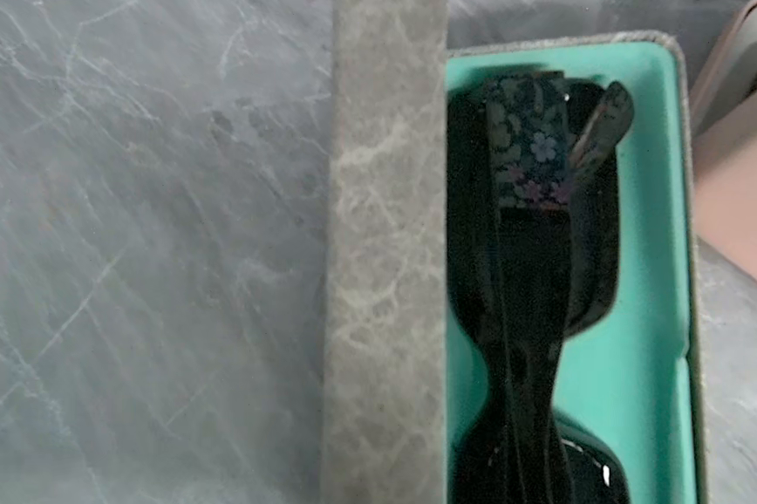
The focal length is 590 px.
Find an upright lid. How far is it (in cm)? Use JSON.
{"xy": [384, 244], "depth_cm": 8.5}
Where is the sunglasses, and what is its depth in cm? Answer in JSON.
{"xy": [521, 335], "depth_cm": 12.9}
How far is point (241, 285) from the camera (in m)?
0.170
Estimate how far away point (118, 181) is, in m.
0.173
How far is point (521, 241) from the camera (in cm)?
13.3
